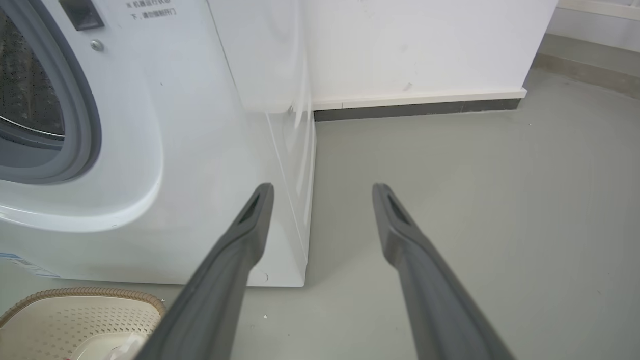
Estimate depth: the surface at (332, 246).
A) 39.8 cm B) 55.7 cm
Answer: B)
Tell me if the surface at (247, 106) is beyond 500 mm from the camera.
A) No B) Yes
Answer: A)
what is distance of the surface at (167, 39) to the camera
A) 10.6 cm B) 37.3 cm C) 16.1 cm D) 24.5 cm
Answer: C)
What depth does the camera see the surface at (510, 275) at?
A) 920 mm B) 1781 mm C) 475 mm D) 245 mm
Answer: C)
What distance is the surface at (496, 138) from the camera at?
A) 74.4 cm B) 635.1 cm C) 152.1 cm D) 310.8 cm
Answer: A)
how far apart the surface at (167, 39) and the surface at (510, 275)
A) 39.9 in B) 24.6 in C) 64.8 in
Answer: B)
